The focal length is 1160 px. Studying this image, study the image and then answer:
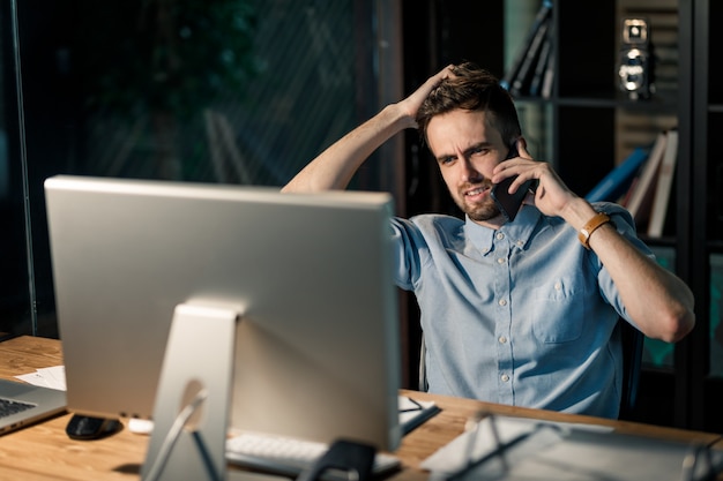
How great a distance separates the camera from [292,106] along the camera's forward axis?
5.40m

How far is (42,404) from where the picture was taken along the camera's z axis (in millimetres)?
2018

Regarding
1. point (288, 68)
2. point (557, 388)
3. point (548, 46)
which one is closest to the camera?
point (557, 388)

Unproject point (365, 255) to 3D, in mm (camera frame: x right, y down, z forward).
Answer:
(5, 19, 1427)

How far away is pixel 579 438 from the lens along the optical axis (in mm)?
1690

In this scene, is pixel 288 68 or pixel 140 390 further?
pixel 288 68

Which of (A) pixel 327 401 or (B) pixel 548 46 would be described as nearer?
(A) pixel 327 401

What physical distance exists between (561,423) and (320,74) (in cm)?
322

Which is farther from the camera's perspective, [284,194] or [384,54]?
[384,54]

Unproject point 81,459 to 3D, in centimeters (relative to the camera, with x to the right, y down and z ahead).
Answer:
(-43, 34, 177)

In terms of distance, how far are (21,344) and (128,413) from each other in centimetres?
89

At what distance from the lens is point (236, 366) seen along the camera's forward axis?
1566mm

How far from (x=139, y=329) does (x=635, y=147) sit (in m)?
2.54

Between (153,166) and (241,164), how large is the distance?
0.52 metres

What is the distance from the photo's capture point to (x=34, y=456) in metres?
1.80

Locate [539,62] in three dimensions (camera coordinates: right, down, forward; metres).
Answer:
(0.54, -0.54, 3.52)

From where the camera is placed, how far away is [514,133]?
7.59 ft

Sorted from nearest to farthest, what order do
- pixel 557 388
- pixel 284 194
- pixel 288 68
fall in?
pixel 284 194 < pixel 557 388 < pixel 288 68

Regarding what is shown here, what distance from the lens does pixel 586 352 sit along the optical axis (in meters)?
2.17

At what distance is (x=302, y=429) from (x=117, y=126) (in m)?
4.74

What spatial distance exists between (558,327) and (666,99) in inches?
53.5

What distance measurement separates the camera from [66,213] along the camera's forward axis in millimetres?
1608

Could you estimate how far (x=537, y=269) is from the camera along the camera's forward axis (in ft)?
7.31
